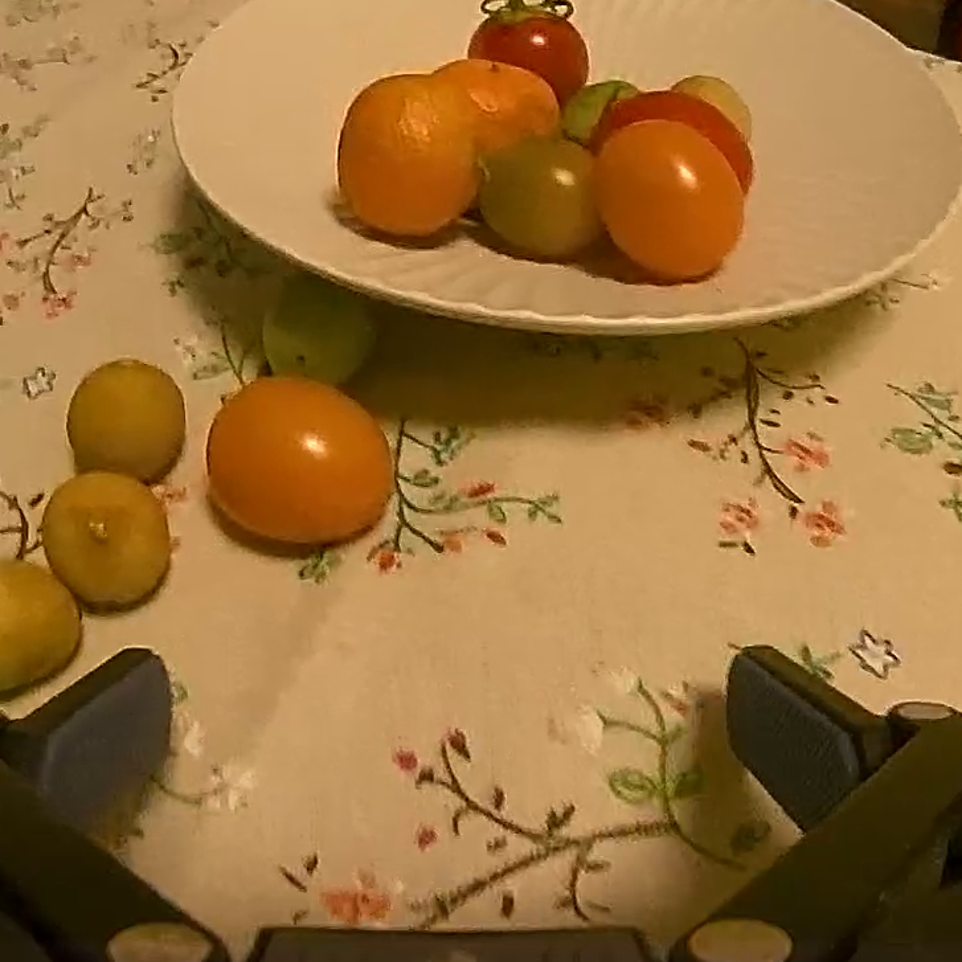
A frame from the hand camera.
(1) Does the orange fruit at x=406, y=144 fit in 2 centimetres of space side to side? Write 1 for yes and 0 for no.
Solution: 0
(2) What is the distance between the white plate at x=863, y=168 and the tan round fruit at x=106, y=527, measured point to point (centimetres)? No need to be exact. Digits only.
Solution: 20
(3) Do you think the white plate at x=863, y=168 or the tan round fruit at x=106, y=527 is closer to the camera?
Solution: tan round fruit
